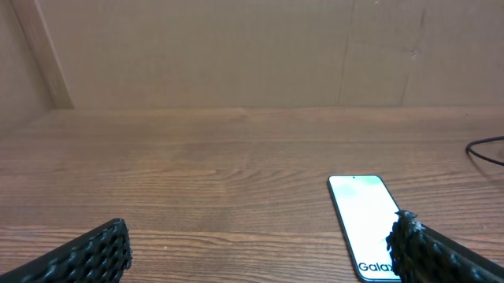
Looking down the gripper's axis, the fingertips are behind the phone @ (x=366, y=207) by 178 millimeters.
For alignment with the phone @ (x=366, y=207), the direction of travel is right.
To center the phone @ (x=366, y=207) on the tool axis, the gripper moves 142 millimeters to the right and 140 millimeters down.
